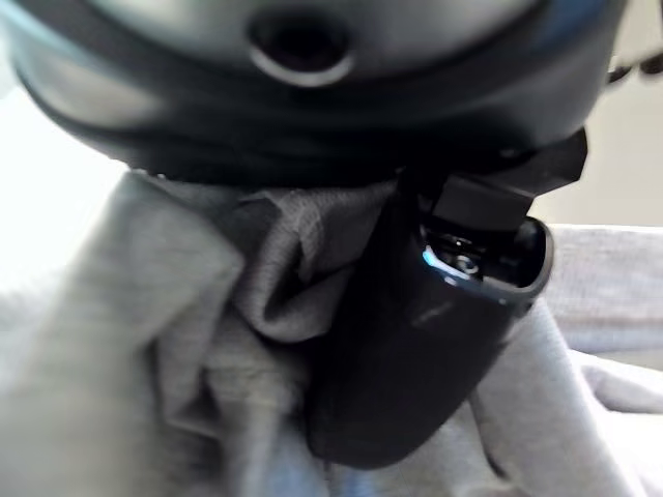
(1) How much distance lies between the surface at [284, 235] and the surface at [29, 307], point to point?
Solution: Estimated: 7.5 centimetres.
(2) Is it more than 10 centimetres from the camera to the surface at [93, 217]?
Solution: No.
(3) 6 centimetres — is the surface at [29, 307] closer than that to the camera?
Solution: No.
